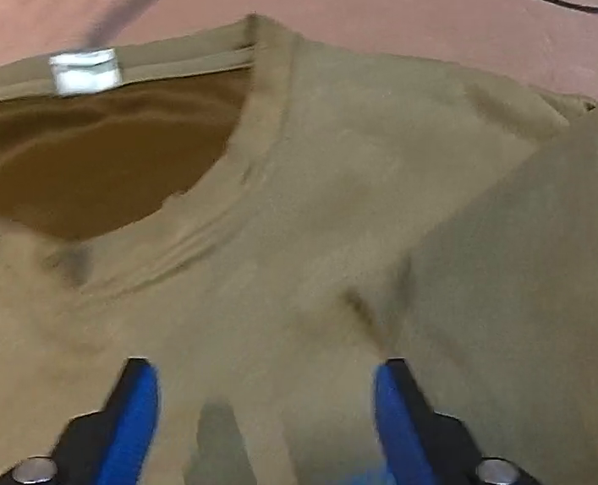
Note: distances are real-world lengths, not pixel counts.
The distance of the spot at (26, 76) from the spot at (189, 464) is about 7 in.
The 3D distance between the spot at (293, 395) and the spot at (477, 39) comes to 9 in.
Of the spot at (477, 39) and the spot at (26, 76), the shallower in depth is the spot at (26, 76).
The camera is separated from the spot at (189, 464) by 6 in.
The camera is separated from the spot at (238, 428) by 6 in.
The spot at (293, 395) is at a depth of 6 in.
